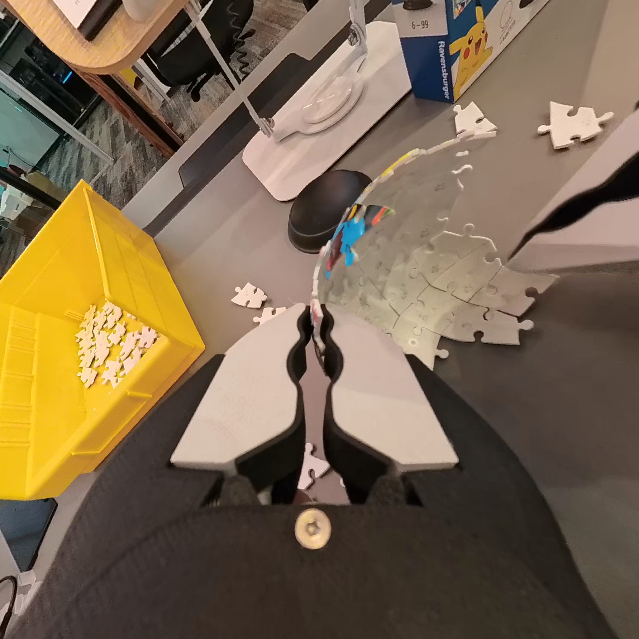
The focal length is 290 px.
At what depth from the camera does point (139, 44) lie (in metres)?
0.213

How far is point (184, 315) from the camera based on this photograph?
11.85 inches

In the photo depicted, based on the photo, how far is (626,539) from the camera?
117 mm

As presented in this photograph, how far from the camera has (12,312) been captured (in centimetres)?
38.5

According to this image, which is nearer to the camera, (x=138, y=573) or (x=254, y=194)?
(x=138, y=573)

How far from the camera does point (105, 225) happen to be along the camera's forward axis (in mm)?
304

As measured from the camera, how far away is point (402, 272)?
185mm

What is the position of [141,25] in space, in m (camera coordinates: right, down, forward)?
(-0.127, -0.208, 0.209)

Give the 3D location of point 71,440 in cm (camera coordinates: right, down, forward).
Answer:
(-21.9, 10.7, 24.7)

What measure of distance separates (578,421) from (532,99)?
0.227 meters

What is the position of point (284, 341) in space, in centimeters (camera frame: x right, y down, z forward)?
(-1.3, 0.8, 10.0)

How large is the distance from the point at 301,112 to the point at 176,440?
0.401 metres

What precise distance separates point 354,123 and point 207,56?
4.824 ft

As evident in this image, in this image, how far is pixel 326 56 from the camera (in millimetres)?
395

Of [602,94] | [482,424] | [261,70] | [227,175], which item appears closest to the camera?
[482,424]

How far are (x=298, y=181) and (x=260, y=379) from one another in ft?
0.927

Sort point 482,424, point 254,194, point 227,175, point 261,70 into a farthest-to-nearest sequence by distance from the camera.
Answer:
point 261,70
point 227,175
point 254,194
point 482,424

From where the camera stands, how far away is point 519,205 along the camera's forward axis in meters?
0.193

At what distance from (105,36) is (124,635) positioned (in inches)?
12.84

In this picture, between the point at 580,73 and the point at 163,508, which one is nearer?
the point at 163,508

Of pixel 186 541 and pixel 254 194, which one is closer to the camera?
pixel 186 541

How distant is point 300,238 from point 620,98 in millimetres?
231

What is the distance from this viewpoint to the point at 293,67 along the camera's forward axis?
42.9 cm
